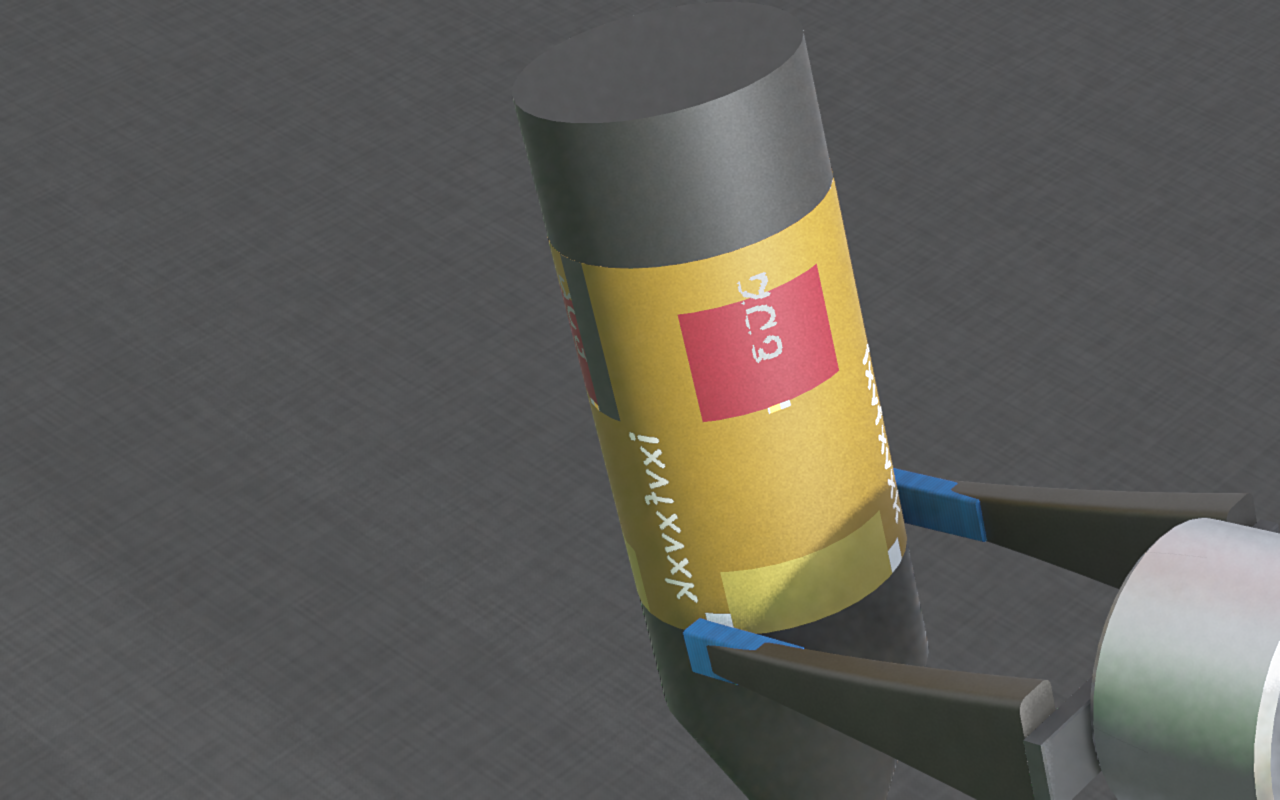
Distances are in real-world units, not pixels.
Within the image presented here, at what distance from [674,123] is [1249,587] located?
0.18 meters

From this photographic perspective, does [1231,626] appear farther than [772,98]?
No

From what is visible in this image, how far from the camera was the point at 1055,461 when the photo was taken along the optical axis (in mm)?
1480

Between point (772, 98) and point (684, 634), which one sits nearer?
point (772, 98)

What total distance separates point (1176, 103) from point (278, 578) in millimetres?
684

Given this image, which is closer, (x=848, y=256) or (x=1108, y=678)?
(x=1108, y=678)

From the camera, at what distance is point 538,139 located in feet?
2.45

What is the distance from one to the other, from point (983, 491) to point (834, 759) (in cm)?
8.4

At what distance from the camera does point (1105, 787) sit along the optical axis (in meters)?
1.29

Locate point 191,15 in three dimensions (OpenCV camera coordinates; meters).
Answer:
(-0.268, -0.230, 1.780)

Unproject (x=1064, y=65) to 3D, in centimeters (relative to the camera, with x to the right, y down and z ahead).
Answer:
(25.7, -20.2, 180.3)

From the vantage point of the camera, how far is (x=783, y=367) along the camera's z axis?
760 millimetres

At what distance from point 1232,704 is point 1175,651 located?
2.0 cm

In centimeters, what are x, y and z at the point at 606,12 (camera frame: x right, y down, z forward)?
(-2.0, -23.6, 181.8)

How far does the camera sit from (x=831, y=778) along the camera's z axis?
824 mm

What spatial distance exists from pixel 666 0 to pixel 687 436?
1.10 meters

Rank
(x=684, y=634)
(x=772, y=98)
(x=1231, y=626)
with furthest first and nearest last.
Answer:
(x=684, y=634) → (x=772, y=98) → (x=1231, y=626)

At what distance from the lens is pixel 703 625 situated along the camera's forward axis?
2.592 feet

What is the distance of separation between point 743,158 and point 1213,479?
79.1cm

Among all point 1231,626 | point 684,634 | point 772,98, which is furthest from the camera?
point 684,634

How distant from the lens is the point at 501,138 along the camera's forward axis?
1.69 metres

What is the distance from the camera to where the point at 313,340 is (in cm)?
152.0

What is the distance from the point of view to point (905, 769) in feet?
4.24
